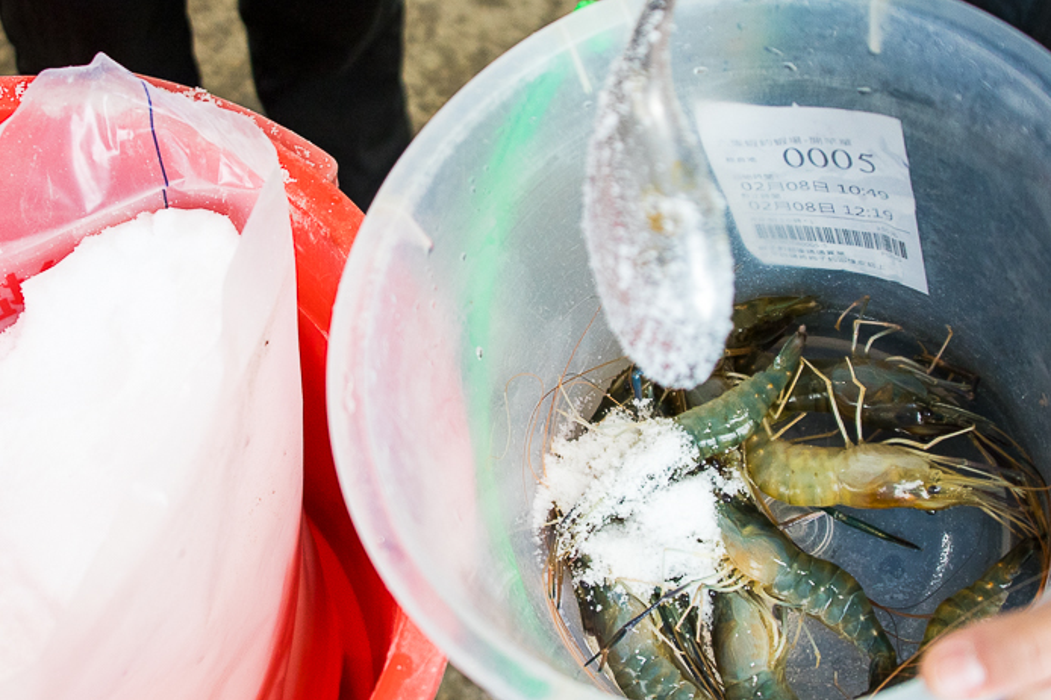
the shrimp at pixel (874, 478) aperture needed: 0.9 inches
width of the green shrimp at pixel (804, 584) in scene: 0.8 inches
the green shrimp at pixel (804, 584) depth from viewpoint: 17.4 inches
